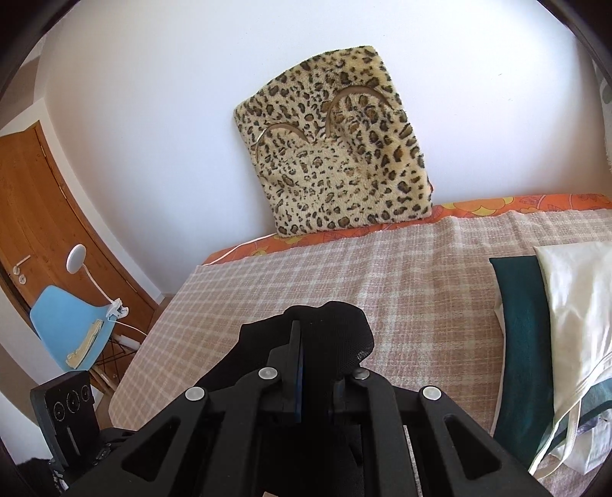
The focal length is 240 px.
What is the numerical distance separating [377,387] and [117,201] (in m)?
1.524

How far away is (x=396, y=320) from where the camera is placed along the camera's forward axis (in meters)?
0.264

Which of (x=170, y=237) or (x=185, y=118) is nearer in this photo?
(x=185, y=118)

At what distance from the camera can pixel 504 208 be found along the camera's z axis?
307 millimetres

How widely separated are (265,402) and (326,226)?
17.58 inches

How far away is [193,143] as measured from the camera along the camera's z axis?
1.919 feet

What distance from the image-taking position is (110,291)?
1234 millimetres

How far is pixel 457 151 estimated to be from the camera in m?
0.371

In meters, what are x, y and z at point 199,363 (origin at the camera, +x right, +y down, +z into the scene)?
(-0.194, 0.174, 0.363)

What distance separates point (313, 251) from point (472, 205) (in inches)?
12.81

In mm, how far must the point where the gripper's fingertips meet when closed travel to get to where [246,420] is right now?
77

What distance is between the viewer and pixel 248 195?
0.664 metres

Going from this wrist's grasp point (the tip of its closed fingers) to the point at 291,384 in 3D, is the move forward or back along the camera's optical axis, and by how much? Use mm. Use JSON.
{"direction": "back", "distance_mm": 56}

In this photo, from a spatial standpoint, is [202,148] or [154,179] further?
[154,179]

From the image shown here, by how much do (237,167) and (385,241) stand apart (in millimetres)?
462

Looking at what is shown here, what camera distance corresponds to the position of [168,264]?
123.5cm

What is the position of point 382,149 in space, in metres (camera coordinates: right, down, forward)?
(0.131, -0.204, 0.365)

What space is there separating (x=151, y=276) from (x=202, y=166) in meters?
1.286

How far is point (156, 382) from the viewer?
374mm

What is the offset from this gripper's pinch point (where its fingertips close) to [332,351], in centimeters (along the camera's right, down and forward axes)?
(0.9, 0.0, -3.4)

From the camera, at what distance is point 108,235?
1305mm

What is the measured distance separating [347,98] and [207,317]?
0.515 metres

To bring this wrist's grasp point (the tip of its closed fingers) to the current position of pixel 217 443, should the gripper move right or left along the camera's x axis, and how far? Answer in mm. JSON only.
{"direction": "left", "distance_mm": 25}

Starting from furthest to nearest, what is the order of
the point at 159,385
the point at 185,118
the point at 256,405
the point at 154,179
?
the point at 154,179 → the point at 185,118 → the point at 159,385 → the point at 256,405

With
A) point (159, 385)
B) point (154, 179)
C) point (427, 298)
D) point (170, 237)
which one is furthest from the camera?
point (170, 237)

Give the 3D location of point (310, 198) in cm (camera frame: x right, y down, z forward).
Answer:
(0.4, -14.4, 49.3)

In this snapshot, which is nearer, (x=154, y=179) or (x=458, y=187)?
(x=458, y=187)
